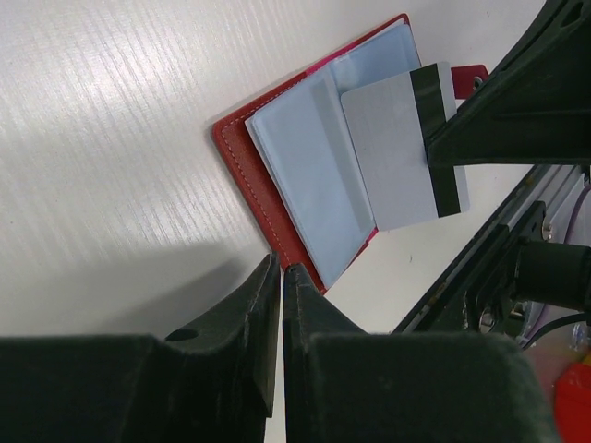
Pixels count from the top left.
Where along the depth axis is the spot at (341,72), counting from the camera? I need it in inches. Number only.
7.2
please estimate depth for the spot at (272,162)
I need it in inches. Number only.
6.2
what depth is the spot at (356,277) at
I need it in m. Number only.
0.215
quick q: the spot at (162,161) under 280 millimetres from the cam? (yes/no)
Yes.
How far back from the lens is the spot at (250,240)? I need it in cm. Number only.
16.3
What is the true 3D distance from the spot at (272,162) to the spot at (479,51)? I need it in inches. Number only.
9.6
